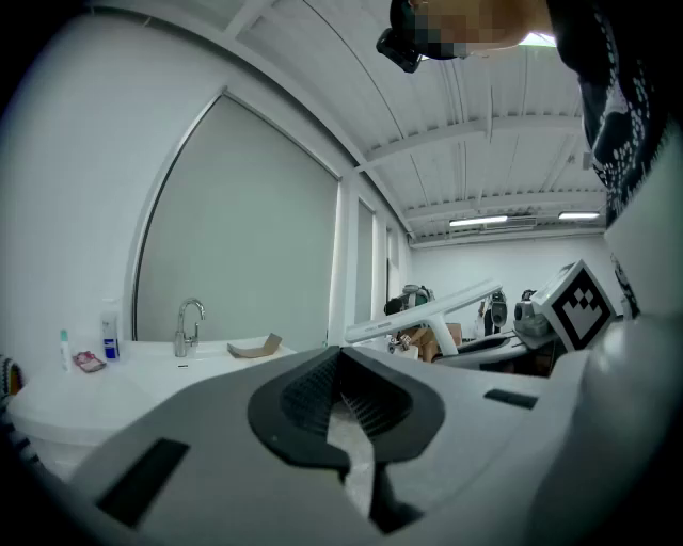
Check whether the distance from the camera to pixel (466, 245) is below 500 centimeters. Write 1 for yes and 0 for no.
1
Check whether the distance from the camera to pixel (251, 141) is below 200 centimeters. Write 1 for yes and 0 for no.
1
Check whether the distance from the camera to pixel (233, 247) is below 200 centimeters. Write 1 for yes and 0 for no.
1
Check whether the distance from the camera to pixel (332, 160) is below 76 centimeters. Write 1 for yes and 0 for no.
0
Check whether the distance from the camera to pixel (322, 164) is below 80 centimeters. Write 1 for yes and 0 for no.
0
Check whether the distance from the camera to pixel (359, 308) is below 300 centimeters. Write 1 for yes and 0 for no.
1
